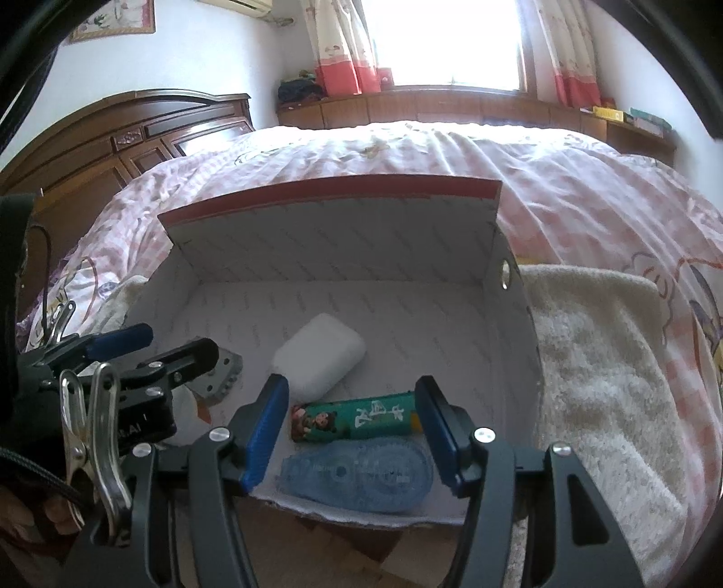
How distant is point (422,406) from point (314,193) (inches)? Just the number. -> 5.4
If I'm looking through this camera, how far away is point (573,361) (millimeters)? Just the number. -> 139
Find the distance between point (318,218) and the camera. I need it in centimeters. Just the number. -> 17.9
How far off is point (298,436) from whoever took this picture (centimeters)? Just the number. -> 13.8
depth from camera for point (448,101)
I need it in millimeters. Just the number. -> 1580
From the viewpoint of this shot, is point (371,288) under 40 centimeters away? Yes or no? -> yes
